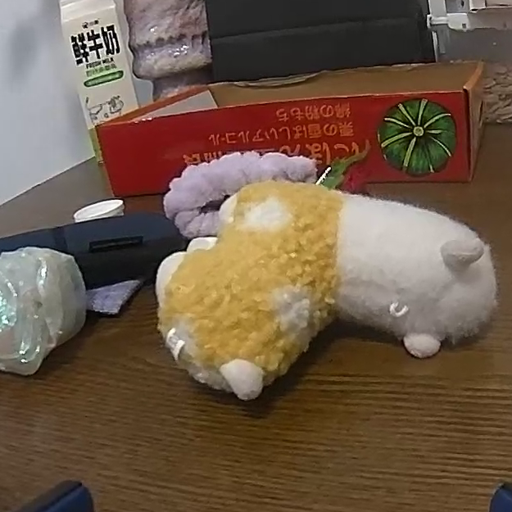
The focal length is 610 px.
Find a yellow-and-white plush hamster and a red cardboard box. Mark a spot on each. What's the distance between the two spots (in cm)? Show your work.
Yellow-and-white plush hamster: pixel (298, 254), depth ≈ 22.7 cm
Red cardboard box: pixel (412, 117), depth ≈ 41.2 cm
Offset in the image plane ≈ 15.4 cm
Depth offset = 41.2 − 22.7 = 18.5 cm
Distance = √(offset in the image plane² + depth offset²) = √(15.4² + 18.5²) = 24.1 cm
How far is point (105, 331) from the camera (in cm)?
29.9
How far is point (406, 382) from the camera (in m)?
0.225
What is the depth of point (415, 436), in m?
0.198
